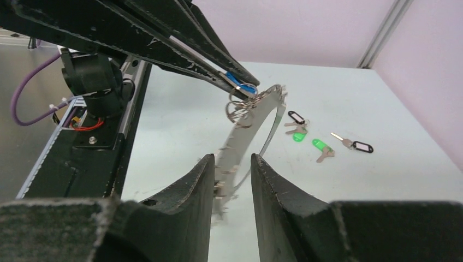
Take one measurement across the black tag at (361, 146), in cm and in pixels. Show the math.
Physical span ~ 4.7 cm
Edge pixels: (352, 144), (372, 149)
Span in pixels = sqrt((372 - 352)**2 + (149 - 144)**2) = 21 px
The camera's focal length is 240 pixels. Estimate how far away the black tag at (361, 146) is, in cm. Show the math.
Depth = focal length * physical span / span in pixels = 240 * 4.7 / 21 = 53.7 cm
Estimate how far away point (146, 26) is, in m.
0.120
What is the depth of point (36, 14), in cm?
10.1
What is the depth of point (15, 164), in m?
0.399
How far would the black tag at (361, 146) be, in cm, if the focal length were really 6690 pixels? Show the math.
Depth = focal length * physical span / span in pixels = 6690 * 4.7 / 21 = 1497.3 cm
